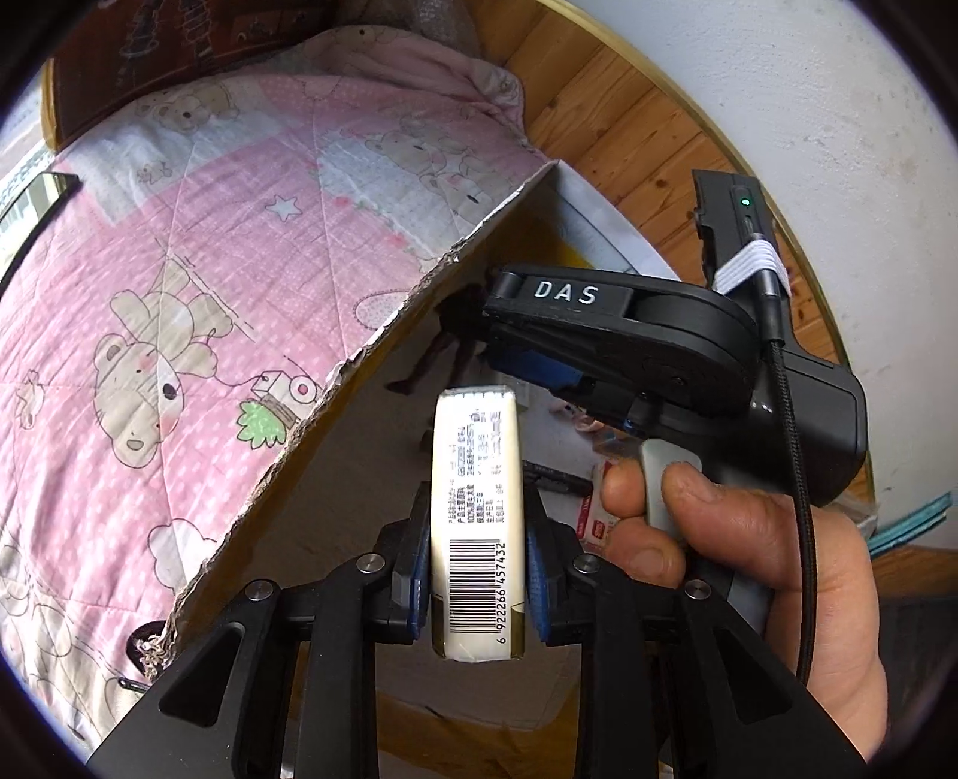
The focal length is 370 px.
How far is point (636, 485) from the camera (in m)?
0.109
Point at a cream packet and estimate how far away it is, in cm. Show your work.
Location: (477, 509)
Opposite edges: (430, 524), (522, 523)
Apparent span = √((522 − 430)² + (524 − 523)²) = 92 px
True span ≈ 2.2 cm
Depth = focal length × true span ÷ apparent span = 370 × 2.2 ÷ 92 = 8.8 cm
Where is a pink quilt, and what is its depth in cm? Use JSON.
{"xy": [179, 269], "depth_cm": 17.2}
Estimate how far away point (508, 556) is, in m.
0.079
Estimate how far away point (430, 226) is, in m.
0.293
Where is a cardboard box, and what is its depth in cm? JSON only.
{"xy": [383, 335], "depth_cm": 9.7}
